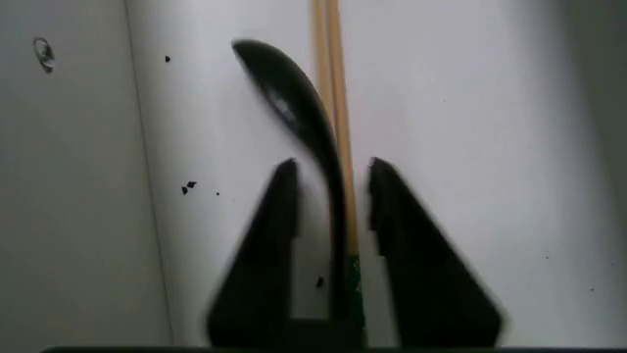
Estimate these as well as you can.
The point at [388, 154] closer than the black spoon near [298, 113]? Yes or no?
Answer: No.
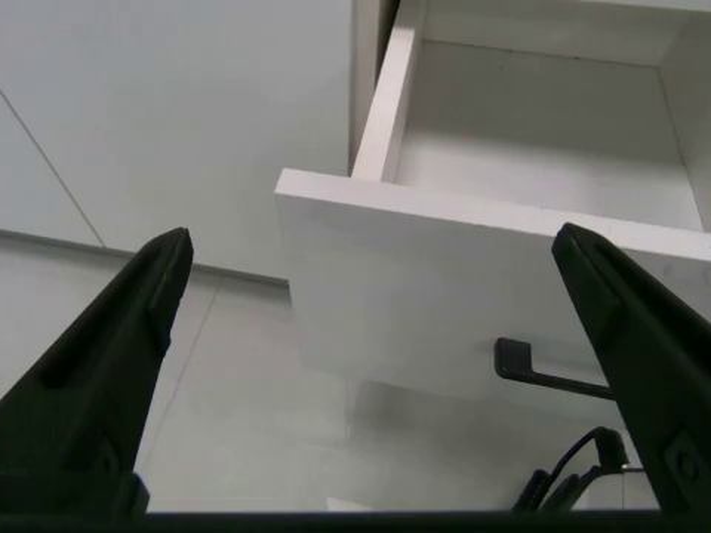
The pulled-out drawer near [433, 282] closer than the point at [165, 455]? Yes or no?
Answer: Yes.
